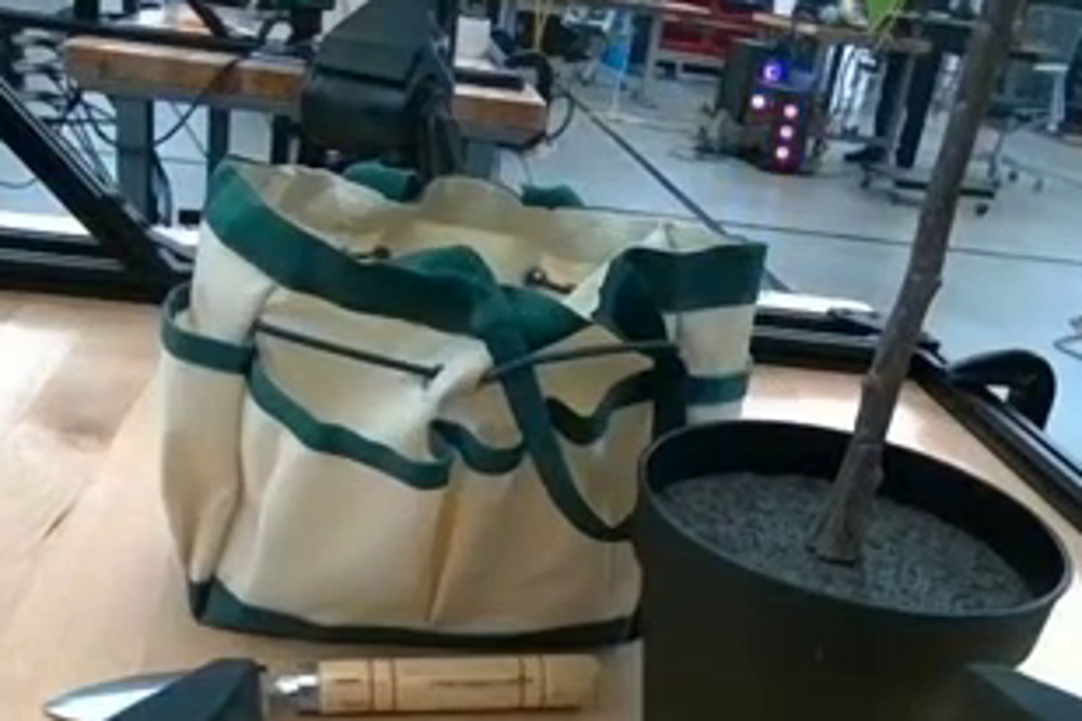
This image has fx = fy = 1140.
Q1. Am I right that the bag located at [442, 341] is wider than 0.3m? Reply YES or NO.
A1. NO

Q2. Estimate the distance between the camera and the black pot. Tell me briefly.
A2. Roughly 0.286m.

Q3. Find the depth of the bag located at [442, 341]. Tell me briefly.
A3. Its depth is about 0.334m.

